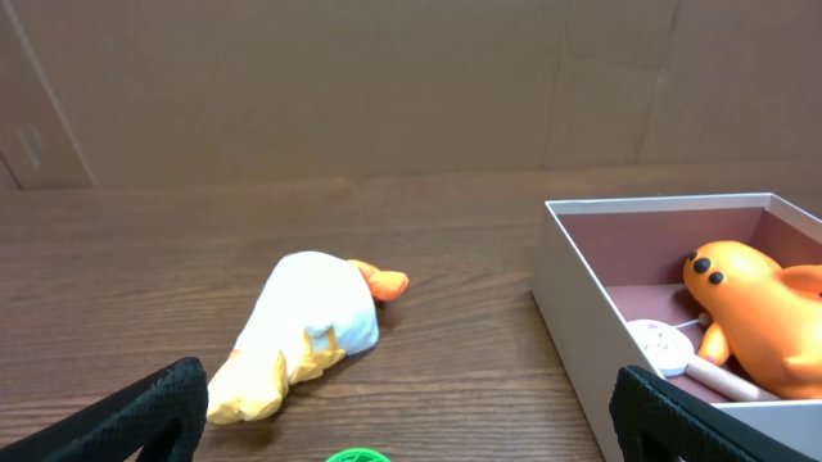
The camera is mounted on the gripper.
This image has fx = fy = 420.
If we only count the gripper's forward direction, how far is the orange dinosaur toy at x=760, y=299 from the fingertips in inches? A rough figure will do. -> Around 6 inches to go.
Is the gripper to the left of the orange dinosaur toy at x=760, y=299 in the image? -> yes
